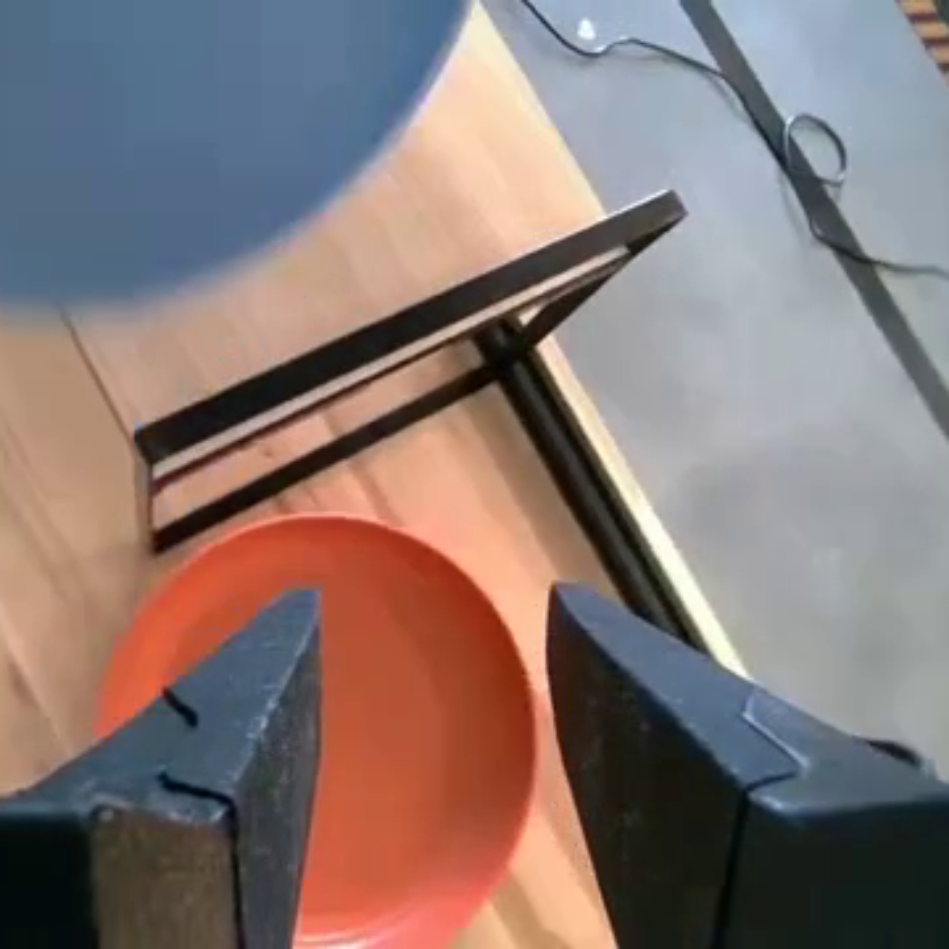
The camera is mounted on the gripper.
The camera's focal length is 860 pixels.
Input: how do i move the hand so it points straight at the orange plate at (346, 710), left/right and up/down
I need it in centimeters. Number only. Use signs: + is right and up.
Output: -1.8, -18.8
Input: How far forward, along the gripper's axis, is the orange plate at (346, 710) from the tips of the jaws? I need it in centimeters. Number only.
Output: 24.1
